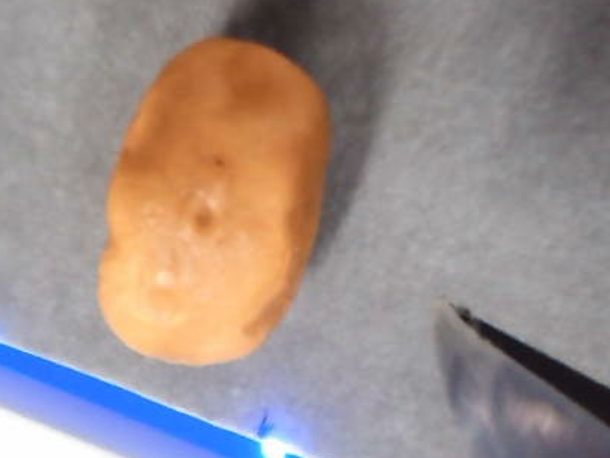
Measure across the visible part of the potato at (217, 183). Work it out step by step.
Real size ≈ 8.4 cm
Edge pixels: (187, 364), (241, 41)
Size in the image = √((241 − 187)² + (364 − 41)²) = 327 px
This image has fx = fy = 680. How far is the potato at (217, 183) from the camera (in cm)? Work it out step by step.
Depth = focal length × real size / size in the image = 680 × 8.4 / 327 = 17.5 cm
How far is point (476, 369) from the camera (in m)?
0.099
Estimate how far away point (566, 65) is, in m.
0.193
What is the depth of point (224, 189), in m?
0.160
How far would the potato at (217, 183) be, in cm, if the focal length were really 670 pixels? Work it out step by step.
Depth = focal length × real size / size in the image = 670 × 8.4 / 327 = 17.2 cm
